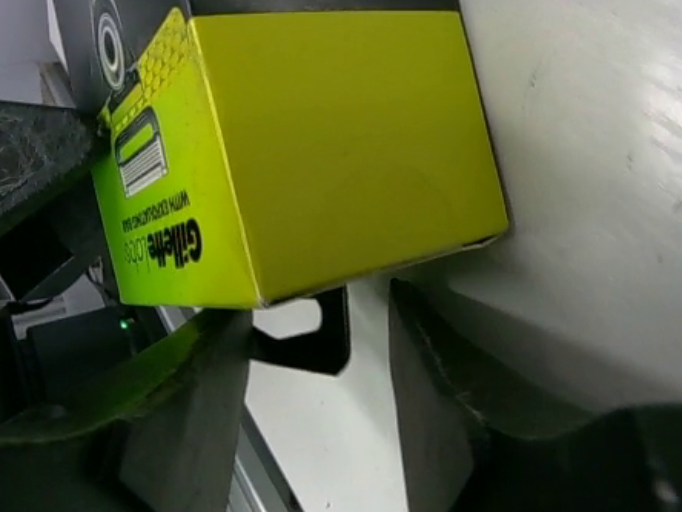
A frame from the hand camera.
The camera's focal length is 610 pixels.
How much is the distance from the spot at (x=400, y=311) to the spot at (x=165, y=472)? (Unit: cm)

6.0 cm

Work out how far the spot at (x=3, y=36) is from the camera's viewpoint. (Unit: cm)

48.3 cm

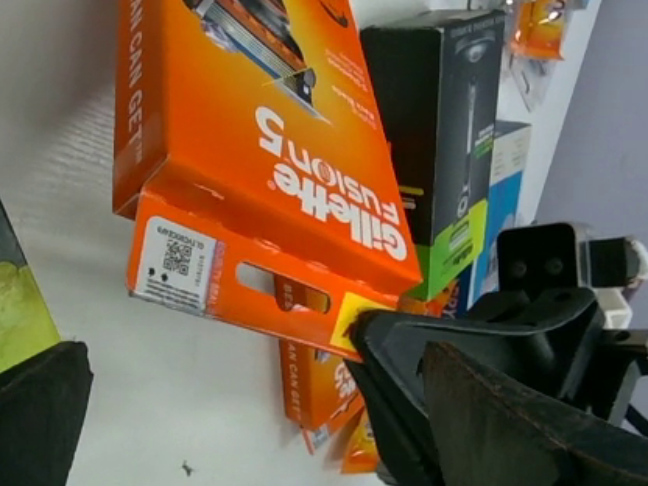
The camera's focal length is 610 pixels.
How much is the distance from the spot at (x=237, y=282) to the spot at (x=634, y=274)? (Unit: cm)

20.9 cm

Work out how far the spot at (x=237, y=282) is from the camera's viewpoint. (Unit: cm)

15.0 cm

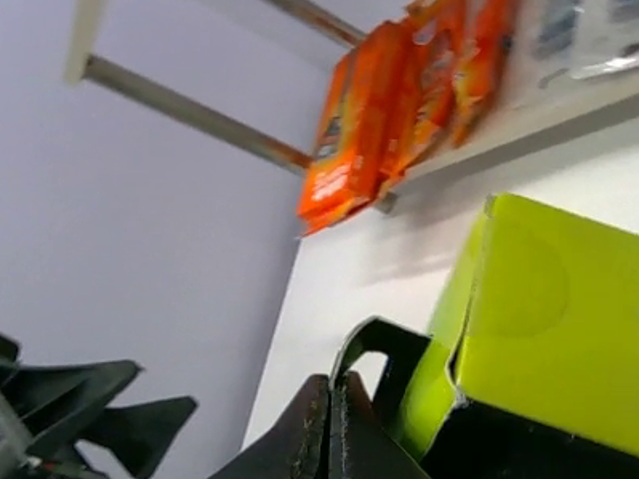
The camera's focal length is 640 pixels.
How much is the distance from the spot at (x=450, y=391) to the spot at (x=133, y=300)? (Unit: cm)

77.8 cm

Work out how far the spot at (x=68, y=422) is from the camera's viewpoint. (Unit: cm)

43.0 cm

